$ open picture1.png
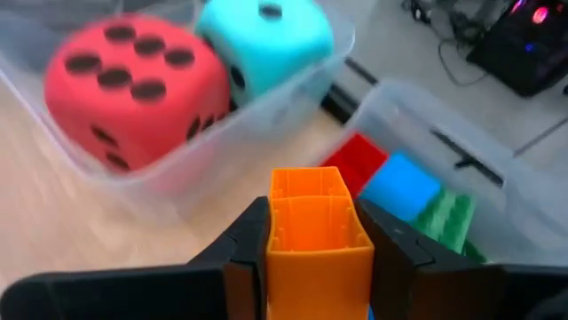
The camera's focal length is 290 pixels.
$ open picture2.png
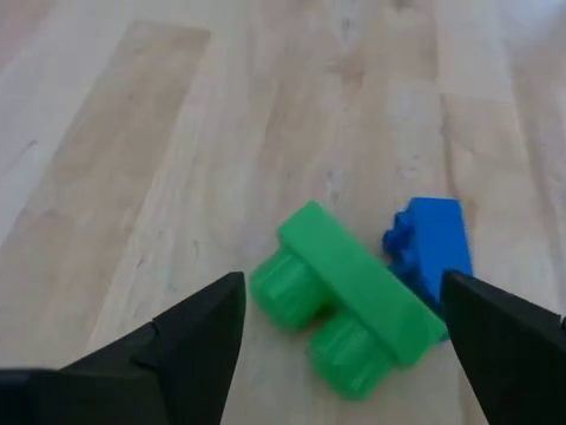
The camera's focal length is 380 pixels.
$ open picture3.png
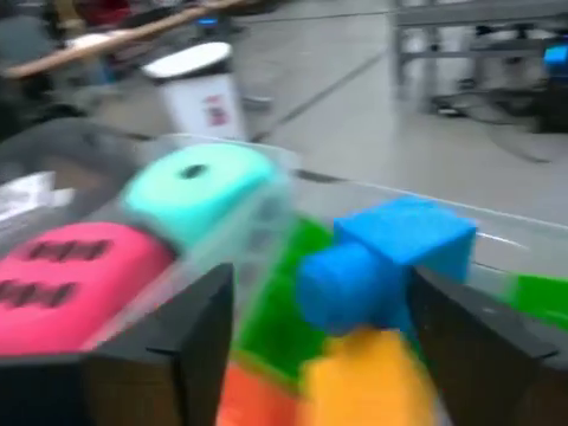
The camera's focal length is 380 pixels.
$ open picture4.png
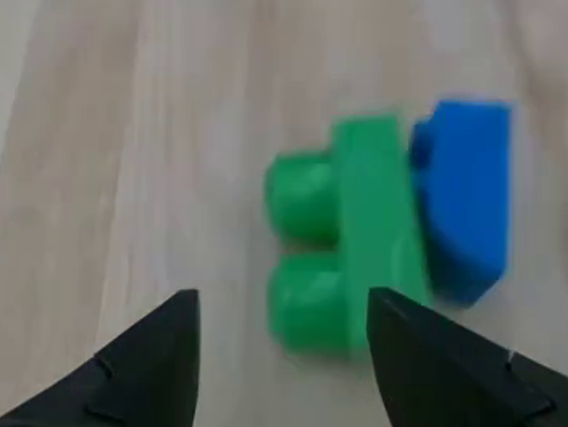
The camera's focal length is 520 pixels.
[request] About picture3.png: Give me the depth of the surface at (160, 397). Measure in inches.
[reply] roughly 2.2 inches
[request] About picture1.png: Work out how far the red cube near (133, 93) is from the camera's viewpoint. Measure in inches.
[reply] roughly 5.5 inches
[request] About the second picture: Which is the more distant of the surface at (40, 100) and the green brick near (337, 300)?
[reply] the surface at (40, 100)
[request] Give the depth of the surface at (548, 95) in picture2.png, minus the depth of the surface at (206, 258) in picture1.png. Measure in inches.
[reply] 6.2 inches
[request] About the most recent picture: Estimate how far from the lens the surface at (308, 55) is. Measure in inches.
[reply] roughly 7.8 inches
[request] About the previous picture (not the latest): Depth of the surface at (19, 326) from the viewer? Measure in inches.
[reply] roughly 6.4 inches
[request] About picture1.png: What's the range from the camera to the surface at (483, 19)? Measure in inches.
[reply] roughly 68.8 inches
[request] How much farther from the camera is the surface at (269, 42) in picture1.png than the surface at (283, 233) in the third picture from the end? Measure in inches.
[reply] 1.3 inches
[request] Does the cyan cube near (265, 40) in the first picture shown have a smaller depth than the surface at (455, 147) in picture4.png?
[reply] no
